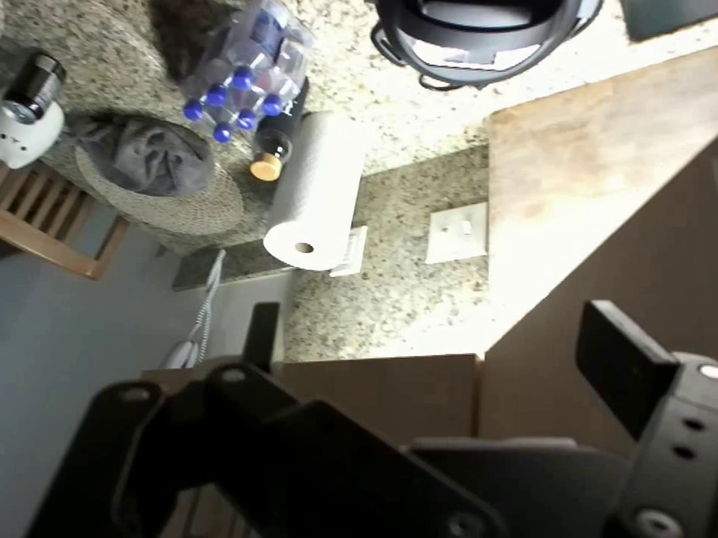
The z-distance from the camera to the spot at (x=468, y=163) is 112 cm.
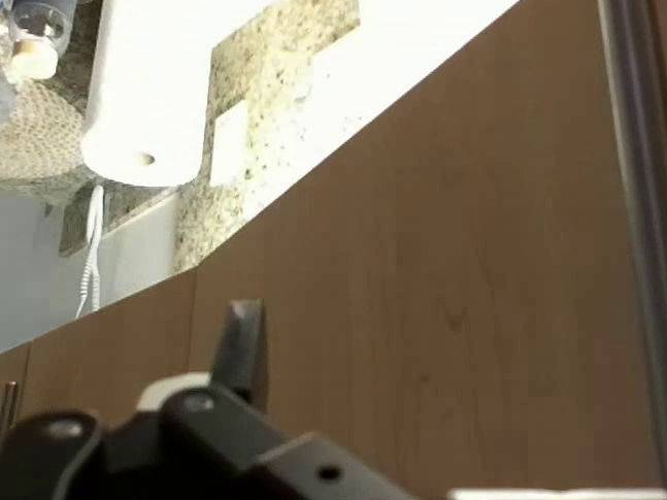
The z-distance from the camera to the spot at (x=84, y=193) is 148 cm.
